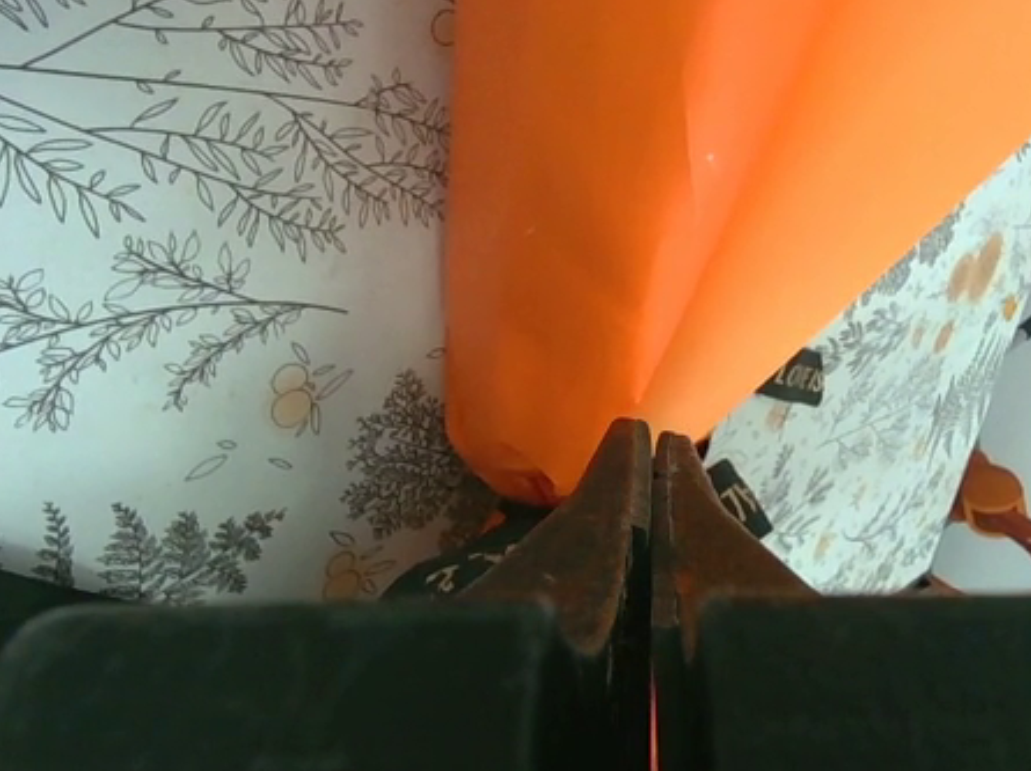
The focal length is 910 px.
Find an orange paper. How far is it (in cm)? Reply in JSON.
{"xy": [770, 10], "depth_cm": 15.6}
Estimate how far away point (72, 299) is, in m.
0.165
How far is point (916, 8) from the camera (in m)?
0.179
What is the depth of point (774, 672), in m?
0.033
